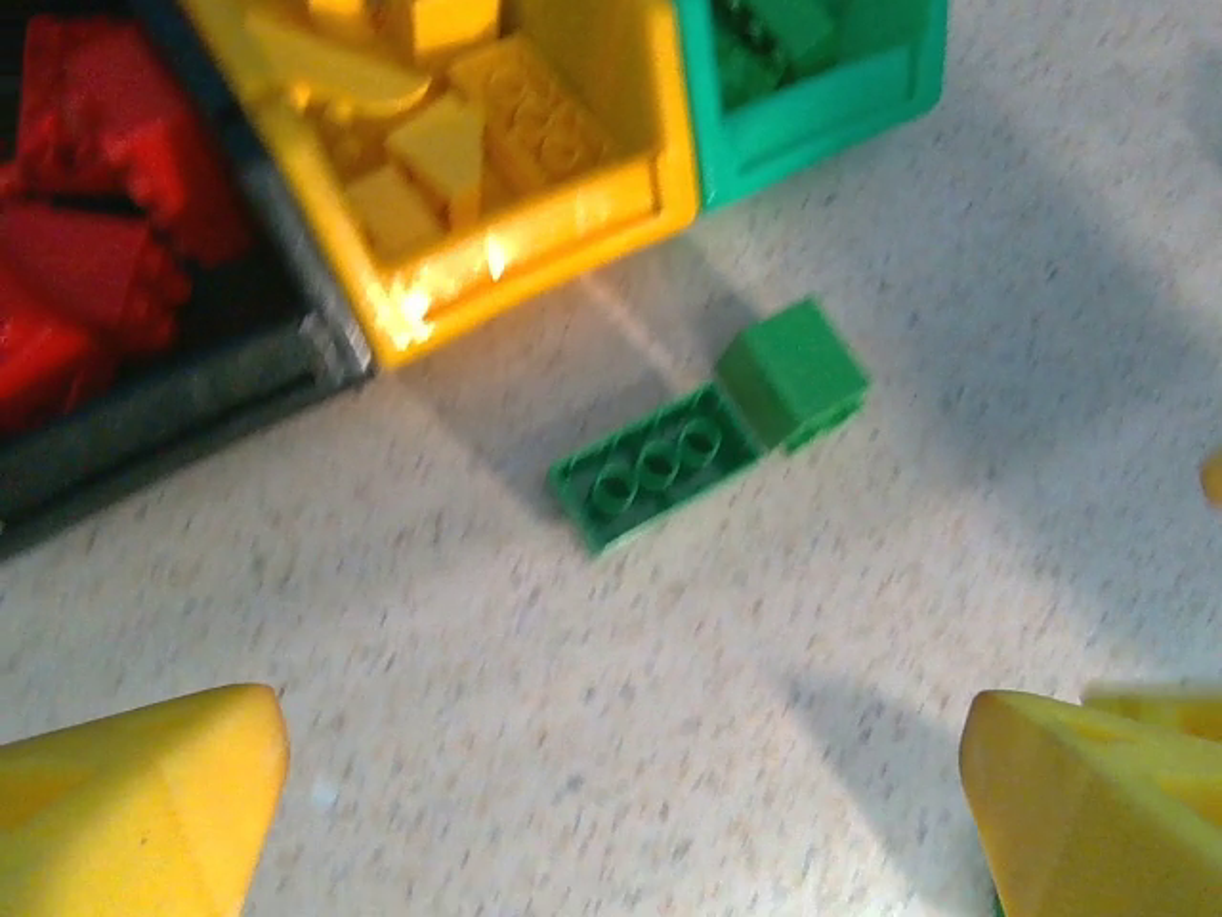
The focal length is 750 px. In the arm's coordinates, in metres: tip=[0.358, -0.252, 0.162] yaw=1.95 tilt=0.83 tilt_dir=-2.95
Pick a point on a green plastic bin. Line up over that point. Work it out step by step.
Green plastic bin: pixel (867, 58)
Going straight down, the gripper lands at: (528, 723)
Error right in the picture ≈ 0.111 m
Error up in the picture ≈ 0.232 m
Picture right, in the arm's axes = (cos(yaw), sin(yaw)) = (cos(1.95), sin(1.95)) = (-0.370, 0.929)
Picture up, in the arm's axes = (-sin(yaw), cos(yaw)) = (-0.929, -0.370)
Move = error right · picture right + error up · picture up = 0.111 · (-0.370, 0.929) + 0.232 · (-0.929, -0.370) = (-0.257, 0.017) m
New position = tip + move = (0.358, -0.252) + (-0.257, 0.017) = (0.101, -0.235) m
Length of the move = √((-0.257)² + 0.017²) = 0.258 m
Lined up before moving (within 0.02 m)? 0.258 ≥ 0.02, so no
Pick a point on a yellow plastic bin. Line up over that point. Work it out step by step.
Yellow plastic bin: pixel (478, 151)
Going straight down, the gripper lands at: (528, 723)
Error right in the picture ≈ -0.028 m
Error up in the picture ≈ 0.177 m
Picture right, in the arm's axes = (cos(yaw), sin(yaw)) = (cos(1.95), sin(1.95)) = (-0.370, 0.929)
Picture up, in the arm's axes = (-sin(yaw), cos(yaw)) = (-0.929, -0.370)
Move = error right · picture right + error up · picture up = -0.028 · (-0.370, 0.929) + 0.177 · (-0.929, -0.370) = (-0.154, -0.092) m
New position = tip + move = (0.358, -0.252) + (-0.154, -0.092) = (0.204, -0.344) m
Length of the move = √((-0.154)² + (-0.092)²) = 0.179 m
Lined up before moving (within 0.02 m)? 0.179 ≥ 0.02, so no
